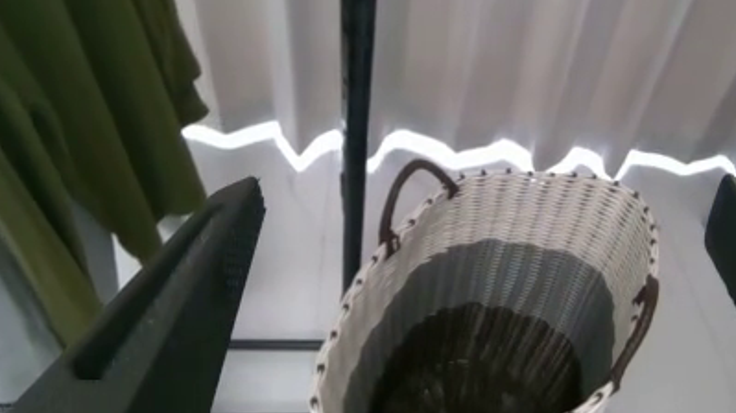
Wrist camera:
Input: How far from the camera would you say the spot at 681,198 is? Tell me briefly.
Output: It's 1.50 meters away.
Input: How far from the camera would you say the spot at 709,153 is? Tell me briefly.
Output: It's 1.51 meters away.
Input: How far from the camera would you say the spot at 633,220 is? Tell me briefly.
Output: It's 0.84 meters away.
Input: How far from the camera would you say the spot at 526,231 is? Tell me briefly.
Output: It's 0.92 meters away.
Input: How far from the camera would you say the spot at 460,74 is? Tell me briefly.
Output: It's 1.36 meters away.
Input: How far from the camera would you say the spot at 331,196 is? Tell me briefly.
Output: It's 1.44 meters away.
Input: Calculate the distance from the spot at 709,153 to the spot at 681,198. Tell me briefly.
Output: Straight line: 0.15 meters.
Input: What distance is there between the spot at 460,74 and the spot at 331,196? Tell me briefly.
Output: They're about 0.42 meters apart.
